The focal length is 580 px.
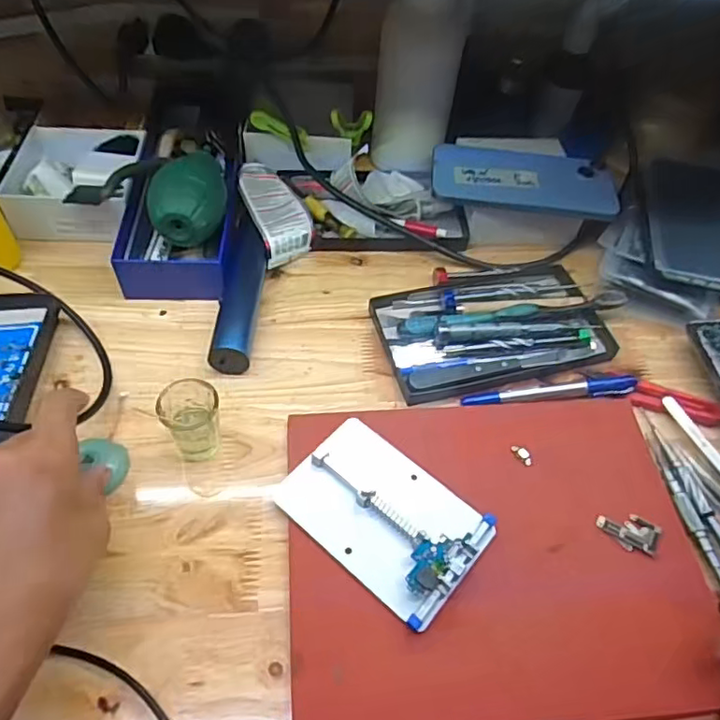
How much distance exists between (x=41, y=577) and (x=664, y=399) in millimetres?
405

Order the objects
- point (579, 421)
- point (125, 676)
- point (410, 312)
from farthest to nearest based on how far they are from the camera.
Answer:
1. point (410, 312)
2. point (579, 421)
3. point (125, 676)

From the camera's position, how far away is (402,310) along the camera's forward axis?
0.47 meters

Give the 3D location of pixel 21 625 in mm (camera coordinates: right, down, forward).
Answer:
(-144, 113, 247)

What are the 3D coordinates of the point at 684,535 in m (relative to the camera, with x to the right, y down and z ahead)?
(0.204, 0.110, 0.362)

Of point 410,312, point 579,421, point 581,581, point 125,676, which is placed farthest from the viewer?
point 410,312

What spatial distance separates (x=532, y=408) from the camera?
1.349ft

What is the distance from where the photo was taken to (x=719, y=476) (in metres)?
0.39

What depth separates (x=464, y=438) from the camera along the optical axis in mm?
399

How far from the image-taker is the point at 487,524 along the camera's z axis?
0.35 meters

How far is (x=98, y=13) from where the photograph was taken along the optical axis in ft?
1.66

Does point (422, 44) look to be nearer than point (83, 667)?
No

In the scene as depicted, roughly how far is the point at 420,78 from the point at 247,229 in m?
0.20

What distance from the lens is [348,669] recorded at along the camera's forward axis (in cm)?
30.9

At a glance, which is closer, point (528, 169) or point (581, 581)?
point (581, 581)

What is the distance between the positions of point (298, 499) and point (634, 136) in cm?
46.9

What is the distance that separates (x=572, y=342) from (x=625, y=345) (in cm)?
5.9

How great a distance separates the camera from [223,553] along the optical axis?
0.35 meters

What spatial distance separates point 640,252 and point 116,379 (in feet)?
1.37

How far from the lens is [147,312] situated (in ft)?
1.49

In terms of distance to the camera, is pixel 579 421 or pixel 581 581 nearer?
pixel 581 581

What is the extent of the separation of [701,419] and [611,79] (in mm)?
329

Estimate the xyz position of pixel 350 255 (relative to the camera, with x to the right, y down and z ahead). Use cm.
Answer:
(-0.9, -9.2, 50.7)
